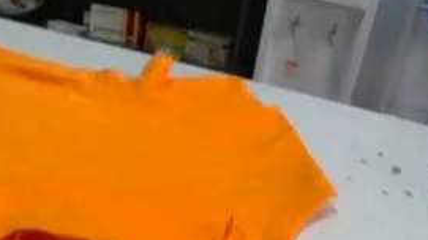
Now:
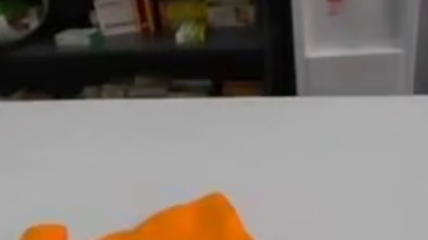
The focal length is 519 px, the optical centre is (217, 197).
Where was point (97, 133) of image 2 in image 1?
[117, 63]
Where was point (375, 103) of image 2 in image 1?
[295, 95]
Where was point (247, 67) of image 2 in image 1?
hidden
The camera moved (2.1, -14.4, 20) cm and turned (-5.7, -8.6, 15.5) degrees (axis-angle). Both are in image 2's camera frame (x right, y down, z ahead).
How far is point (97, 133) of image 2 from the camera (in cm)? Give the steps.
Same point in image 1: (117, 63)
Lens distortion: small
With the camera's turn undone = (117, 63) rotated by (5.7, 8.6, -15.5) degrees = (154, 32)
Disparity in y = 32 - 133 = -101 px
Pixels from centre = 32 - 197 = -165 px
Depth = (focal length · move down - pixels from centre · move ahead) / disparity = (519 · (-14.4) - (-165) · 20) / (-101) = (-7473.6 - (-3300)) / (-101) = -4173.6 / (-101) = 41.3 cm
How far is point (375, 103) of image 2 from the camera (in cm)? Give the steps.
Same point in image 1: (295, 95)
Lens distortion: small
With the camera's turn undone = (295, 95) rotated by (5.7, 8.6, -15.5) degrees = (340, 7)
Disparity in y = 7 - 103 = -96 px
Pixels from centre = 7 - 197 = -190 px
Depth = (focal length · move down - pixels from centre · move ahead) / disparity = (519 · (-14.4) - (-190) · 20) / (-96) = (-7473.6 - (-3800)) / (-96) = -3673.6 / (-96) = 38.3 cm
